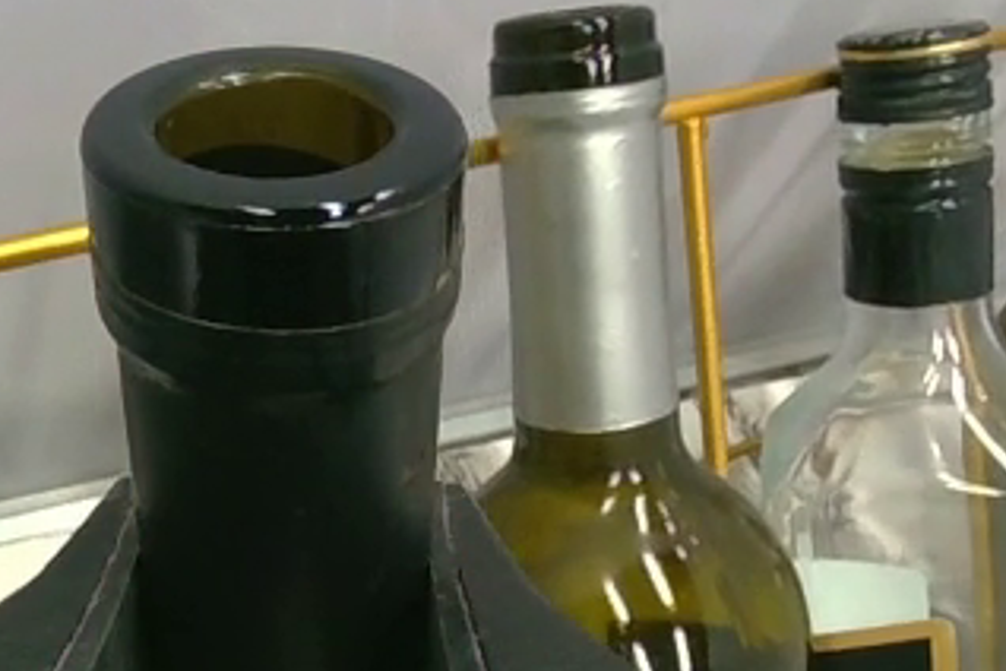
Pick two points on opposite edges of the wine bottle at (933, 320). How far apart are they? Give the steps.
True span ≈ 11.6 cm
Edges: (933, 26), (933, 615)
Span in pixels = 615 − 26 = 589 px
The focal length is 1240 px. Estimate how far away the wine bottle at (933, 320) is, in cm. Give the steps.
Depth = focal length × true span ÷ span in pixels = 1240 × 11.6 ÷ 589 = 24.4 cm
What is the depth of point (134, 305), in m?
0.09
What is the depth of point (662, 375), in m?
0.21
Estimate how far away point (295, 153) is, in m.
0.10
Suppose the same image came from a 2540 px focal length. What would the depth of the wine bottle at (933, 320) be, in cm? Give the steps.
Depth = focal length × true span ÷ span in pixels = 2540 × 11.6 ÷ 589 = 50.0 cm
